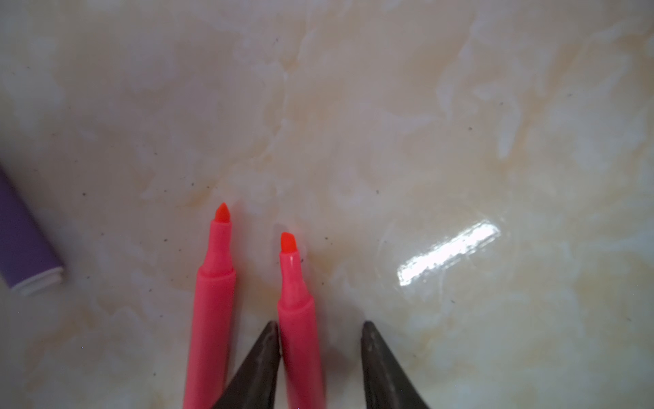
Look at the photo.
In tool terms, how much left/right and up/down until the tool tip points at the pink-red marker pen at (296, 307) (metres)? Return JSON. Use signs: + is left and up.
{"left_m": 0.008, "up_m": 0.013}
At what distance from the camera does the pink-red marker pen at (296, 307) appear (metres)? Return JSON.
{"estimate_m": 0.091}
